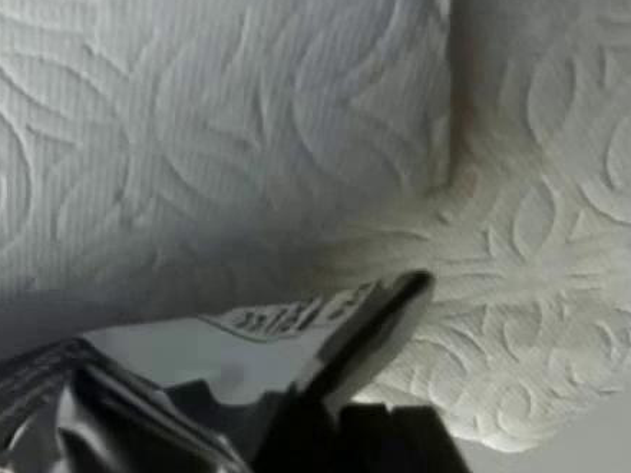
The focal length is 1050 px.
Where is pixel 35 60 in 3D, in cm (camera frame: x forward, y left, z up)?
(19.0, 5.1, 3.1)

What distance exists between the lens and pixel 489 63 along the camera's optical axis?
20.8 centimetres

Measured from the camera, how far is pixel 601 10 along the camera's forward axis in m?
0.20

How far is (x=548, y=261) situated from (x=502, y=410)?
59 millimetres

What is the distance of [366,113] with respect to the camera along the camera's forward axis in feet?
0.68

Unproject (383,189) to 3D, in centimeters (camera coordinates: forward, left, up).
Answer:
(22.0, -1.3, 0.9)

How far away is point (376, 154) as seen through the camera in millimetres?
214

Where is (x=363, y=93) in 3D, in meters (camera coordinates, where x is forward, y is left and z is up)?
(0.205, -0.008, 0.026)

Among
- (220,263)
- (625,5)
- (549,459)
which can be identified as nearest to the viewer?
(625,5)

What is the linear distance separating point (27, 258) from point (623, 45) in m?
0.13

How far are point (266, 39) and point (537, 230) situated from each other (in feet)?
0.28

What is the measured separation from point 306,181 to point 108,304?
0.06 metres

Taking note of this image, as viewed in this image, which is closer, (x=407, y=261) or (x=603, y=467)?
(x=407, y=261)

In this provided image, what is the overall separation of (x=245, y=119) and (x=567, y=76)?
6.3cm

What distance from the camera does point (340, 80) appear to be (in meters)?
0.20

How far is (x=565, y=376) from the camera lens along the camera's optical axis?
0.29 metres

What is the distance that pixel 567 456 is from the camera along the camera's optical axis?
0.33 metres

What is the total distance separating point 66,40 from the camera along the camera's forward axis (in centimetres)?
18.7

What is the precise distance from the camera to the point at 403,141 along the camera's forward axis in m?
0.21

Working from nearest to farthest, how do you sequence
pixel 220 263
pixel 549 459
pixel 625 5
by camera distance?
pixel 625 5, pixel 220 263, pixel 549 459

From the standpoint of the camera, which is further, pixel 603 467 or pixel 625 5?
pixel 603 467

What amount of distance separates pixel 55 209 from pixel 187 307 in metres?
0.04

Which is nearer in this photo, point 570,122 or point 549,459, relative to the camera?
point 570,122
